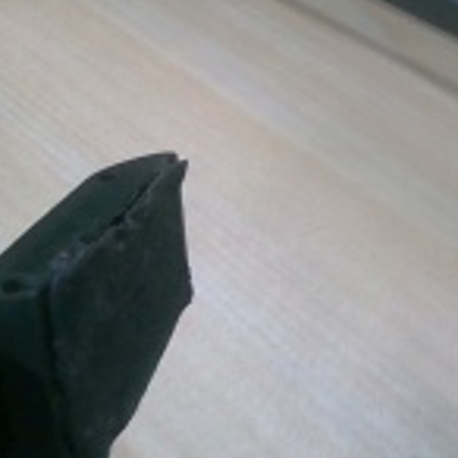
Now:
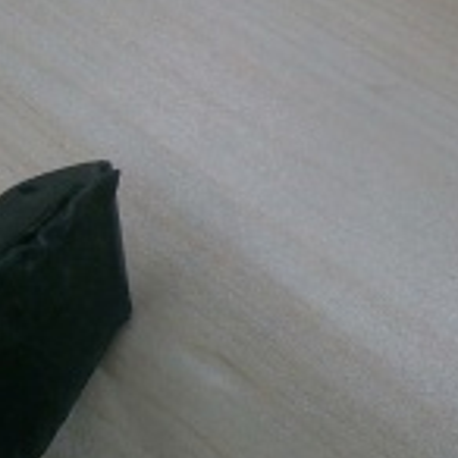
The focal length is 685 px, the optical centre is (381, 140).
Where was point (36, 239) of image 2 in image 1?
on the gripper
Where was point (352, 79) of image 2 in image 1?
[394, 450]
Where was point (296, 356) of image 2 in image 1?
out of view
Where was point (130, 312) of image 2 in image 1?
on the gripper
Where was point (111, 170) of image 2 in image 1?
on the gripper
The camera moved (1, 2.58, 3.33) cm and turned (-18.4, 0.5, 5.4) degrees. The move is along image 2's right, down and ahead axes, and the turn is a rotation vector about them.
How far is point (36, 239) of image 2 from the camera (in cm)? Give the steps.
Same point in image 1: it moves with the camera, so can't triangulate
Depth by eye ≈ 6.5 cm
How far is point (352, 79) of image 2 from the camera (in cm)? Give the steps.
Same point in image 1: (394, 450)
Lens distortion: small
Without the rotation = (394, 450) rotated by (18.4, -0.5, -5.4) degrees = (404, 210)
Disparity in y = 210 − 79 = 131 px
Pixels from centre = 210 − 140 = 70 px
Depth = (focal length × move down − pixels from centre × move ahead) ÷ disparity = (685 × 2.58 − 70 × 3.33) ÷ 131 = (1767.3 − 233.1) ÷ 131 = 1534.2 ÷ 131 = 11.7 cm
